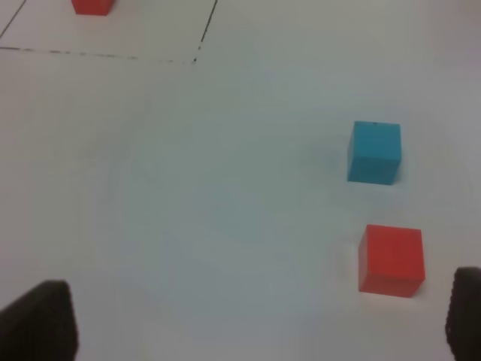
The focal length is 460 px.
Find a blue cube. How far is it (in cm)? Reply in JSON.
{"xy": [374, 152], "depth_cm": 39.8}
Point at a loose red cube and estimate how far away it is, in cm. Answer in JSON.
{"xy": [391, 259], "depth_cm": 33.9}
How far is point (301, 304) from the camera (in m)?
0.356
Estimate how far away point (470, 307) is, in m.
0.109
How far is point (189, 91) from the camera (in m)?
0.494
